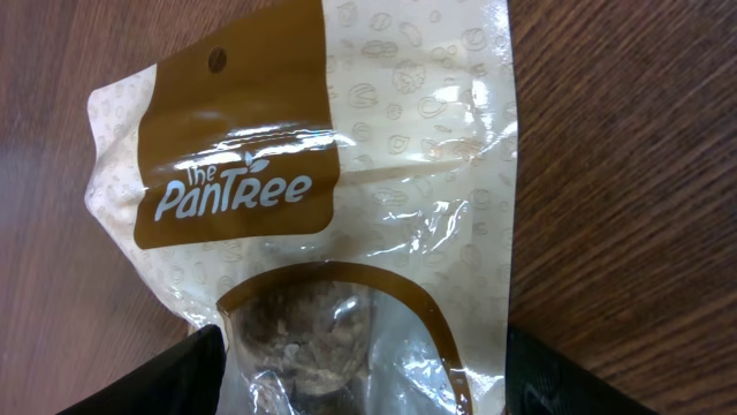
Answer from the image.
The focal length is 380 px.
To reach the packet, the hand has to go left.
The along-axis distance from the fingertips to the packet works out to 0.5 inches.
